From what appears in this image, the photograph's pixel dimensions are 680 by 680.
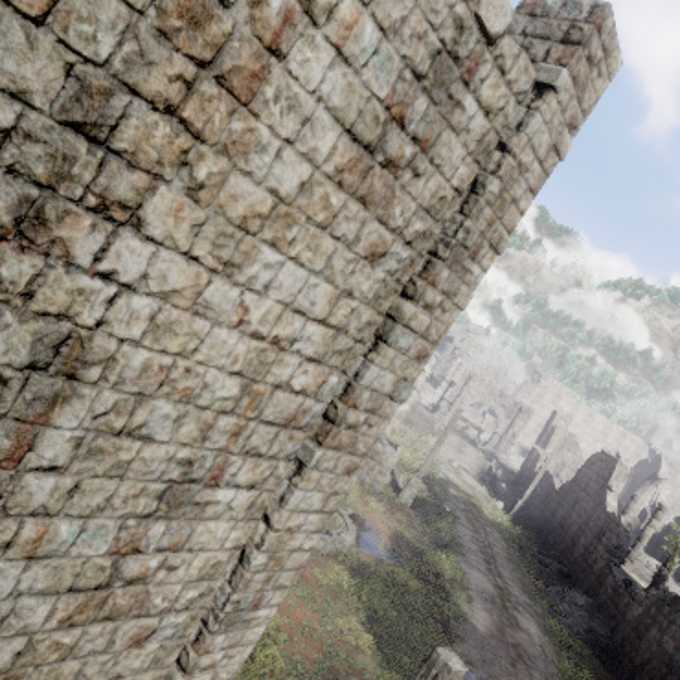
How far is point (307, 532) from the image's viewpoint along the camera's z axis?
888cm

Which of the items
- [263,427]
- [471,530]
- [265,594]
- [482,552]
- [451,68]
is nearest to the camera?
[451,68]

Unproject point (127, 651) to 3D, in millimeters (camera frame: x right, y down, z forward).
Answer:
(-2675, 3880, 7667)

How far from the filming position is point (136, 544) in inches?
270

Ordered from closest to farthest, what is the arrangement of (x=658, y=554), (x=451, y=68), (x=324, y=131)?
(x=324, y=131), (x=451, y=68), (x=658, y=554)

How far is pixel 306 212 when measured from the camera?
610 cm

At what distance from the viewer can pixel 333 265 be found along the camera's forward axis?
682cm

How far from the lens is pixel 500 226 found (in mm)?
8362

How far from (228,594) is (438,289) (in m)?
5.08

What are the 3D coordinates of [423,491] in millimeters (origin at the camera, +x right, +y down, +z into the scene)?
(4332, 7736, 31281)

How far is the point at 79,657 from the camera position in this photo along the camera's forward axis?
23.2 feet

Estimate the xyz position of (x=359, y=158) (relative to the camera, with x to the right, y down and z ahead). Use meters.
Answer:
(0.21, -1.97, 6.22)

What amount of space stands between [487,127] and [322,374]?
12.7ft

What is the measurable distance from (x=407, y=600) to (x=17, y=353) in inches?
648

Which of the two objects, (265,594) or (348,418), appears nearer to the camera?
(348,418)

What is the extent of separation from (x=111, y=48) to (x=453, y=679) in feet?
20.9

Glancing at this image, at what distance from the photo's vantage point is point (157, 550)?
281 inches

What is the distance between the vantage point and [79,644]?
22.9 feet

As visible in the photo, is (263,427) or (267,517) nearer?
(263,427)

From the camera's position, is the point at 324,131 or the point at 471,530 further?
the point at 471,530

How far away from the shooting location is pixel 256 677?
11.7 meters

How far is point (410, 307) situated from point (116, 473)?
13.4ft

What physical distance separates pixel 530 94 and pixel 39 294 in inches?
256
